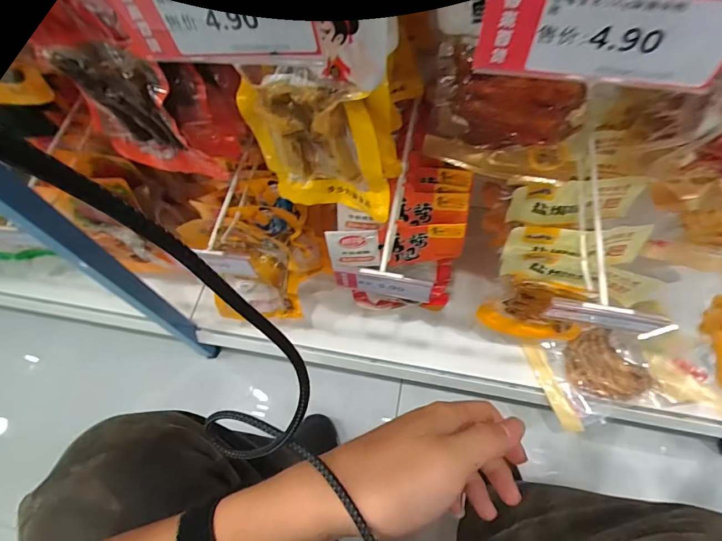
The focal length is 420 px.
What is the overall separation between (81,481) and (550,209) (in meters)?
0.534

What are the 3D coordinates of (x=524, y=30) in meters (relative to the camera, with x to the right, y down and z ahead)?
(0.069, -0.102, 0.177)

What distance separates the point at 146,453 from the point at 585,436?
2.392 feet

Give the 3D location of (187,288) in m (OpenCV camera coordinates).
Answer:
(-0.324, 0.034, 0.779)

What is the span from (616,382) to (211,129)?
0.679 meters

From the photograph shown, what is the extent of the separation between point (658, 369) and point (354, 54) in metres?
0.574

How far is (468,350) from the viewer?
718 millimetres

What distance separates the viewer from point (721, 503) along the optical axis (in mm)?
690

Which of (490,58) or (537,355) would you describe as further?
(537,355)

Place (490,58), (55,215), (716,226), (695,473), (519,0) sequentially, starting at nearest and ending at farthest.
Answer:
(519,0), (490,58), (55,215), (716,226), (695,473)

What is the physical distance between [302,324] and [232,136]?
14.59 inches

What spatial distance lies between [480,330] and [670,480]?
0.401m

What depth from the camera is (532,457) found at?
29.05 inches

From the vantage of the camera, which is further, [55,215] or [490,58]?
[55,215]

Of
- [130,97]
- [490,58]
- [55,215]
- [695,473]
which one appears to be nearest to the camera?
[490,58]

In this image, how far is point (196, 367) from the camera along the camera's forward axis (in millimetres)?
873

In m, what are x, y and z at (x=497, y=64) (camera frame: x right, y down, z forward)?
(0.063, -0.095, 0.192)

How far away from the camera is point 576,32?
6.82 inches

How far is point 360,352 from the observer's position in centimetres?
71.9

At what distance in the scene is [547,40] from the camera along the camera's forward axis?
17.8cm

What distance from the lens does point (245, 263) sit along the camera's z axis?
448 mm

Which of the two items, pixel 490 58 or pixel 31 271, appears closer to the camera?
pixel 490 58

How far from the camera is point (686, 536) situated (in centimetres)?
28.2
